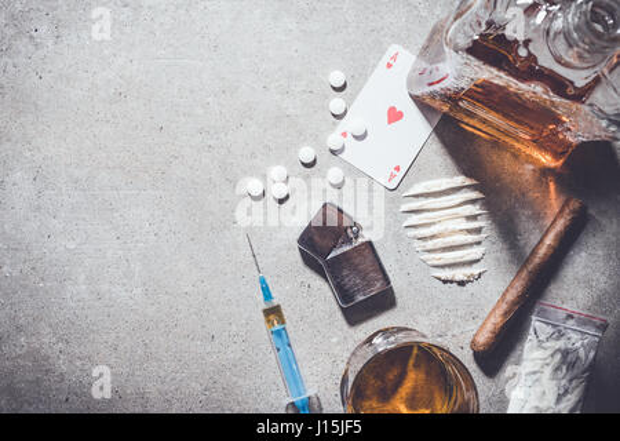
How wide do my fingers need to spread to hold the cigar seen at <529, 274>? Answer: 0.7 in
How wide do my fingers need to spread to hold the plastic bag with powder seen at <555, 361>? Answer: 2.2 in
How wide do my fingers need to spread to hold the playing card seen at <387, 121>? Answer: 2.8 in
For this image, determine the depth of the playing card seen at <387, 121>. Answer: 19.9 in
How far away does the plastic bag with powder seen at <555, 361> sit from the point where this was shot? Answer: 19.4 in
